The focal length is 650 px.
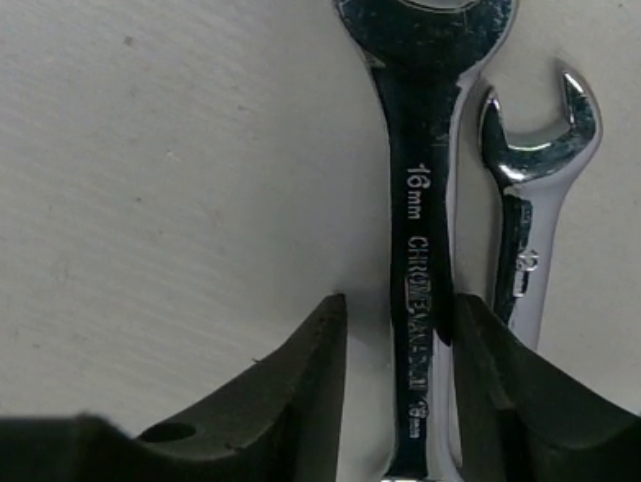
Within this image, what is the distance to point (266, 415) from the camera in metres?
0.083

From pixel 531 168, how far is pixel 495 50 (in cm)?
2.6

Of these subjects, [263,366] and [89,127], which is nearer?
[263,366]

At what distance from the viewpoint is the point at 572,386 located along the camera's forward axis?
0.088 metres

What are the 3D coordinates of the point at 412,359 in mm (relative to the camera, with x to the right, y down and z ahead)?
(21, 27, 149)

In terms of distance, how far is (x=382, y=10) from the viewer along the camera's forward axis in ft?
0.356

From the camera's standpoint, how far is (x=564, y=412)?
78 millimetres

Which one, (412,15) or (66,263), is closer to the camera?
(412,15)

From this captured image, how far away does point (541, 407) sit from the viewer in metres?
0.080

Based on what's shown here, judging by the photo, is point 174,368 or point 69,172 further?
point 174,368

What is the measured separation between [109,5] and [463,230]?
80mm

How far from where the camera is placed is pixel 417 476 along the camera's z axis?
167mm

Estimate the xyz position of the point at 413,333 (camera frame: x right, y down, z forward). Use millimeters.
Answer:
(21, 21, 144)

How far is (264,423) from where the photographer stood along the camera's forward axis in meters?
0.079

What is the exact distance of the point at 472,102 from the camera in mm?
119

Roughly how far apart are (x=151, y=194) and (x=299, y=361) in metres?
0.054

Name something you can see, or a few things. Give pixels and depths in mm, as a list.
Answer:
- smaller wrench (531, 163): 124 mm
